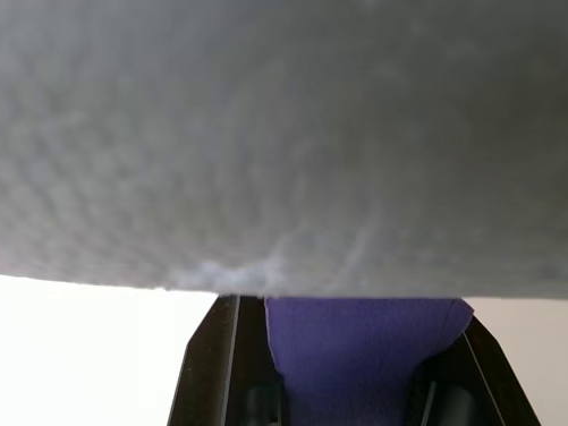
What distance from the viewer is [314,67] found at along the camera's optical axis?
4.2 cm

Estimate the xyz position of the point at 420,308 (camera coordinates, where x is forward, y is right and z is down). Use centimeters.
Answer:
(6.3, 1.9, 1.3)

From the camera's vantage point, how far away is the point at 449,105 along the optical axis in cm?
4.3

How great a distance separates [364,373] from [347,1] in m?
0.05

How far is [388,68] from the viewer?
4.2 cm

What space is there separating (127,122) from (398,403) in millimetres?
58

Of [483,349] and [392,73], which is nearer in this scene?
[392,73]

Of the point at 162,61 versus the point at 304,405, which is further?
the point at 304,405

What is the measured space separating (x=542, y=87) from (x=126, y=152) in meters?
0.04

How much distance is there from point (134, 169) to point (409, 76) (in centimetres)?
2.9

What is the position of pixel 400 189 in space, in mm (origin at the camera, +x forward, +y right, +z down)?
(47, 12, -2)

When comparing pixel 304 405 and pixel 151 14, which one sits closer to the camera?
pixel 151 14

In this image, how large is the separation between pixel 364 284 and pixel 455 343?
0.02 metres

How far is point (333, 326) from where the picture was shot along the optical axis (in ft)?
0.21

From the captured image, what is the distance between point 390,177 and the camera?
47mm

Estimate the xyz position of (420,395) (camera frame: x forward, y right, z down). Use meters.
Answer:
(0.069, 0.021, 0.028)

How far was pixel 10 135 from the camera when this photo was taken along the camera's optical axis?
1.74 inches

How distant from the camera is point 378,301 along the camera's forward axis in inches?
2.42

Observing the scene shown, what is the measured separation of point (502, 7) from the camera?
0.04 m

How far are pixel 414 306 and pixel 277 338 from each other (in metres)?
0.02

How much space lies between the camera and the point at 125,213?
49 mm
